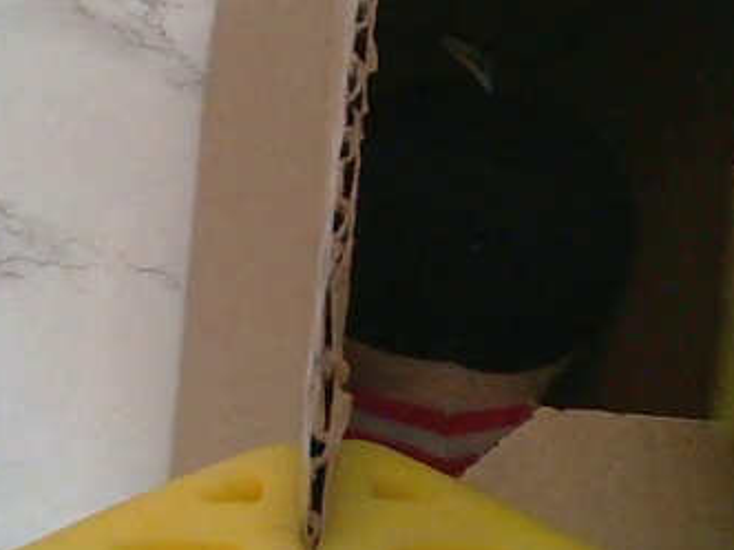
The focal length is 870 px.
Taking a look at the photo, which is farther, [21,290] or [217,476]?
[21,290]

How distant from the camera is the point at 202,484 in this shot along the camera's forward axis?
0.266 ft

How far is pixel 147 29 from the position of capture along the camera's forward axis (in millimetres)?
326

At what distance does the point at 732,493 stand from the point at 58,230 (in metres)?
0.233

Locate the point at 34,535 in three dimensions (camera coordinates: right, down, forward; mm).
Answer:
(-107, 84, 275)

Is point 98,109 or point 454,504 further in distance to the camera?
point 98,109

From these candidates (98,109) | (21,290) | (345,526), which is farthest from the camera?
(98,109)

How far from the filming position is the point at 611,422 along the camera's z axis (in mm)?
151

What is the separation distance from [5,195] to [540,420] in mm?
222

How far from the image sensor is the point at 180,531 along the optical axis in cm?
7.3

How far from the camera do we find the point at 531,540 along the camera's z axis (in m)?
0.074

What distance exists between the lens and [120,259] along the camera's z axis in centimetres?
30.3

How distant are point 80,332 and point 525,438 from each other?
191 millimetres

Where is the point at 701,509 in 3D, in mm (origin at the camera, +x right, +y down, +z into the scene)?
(54, 38, 147)

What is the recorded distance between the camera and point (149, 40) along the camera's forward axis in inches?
12.82

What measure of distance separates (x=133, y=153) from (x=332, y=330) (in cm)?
24.8

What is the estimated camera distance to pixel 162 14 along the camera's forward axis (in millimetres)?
329

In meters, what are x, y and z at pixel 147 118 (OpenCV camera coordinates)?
(-0.083, -0.059, 0.318)

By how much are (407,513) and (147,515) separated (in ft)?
0.074

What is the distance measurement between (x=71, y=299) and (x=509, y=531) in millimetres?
249

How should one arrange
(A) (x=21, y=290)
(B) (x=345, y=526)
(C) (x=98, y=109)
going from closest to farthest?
1. (B) (x=345, y=526)
2. (A) (x=21, y=290)
3. (C) (x=98, y=109)

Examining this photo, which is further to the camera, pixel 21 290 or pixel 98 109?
pixel 98 109

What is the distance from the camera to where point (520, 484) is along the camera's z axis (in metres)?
0.146
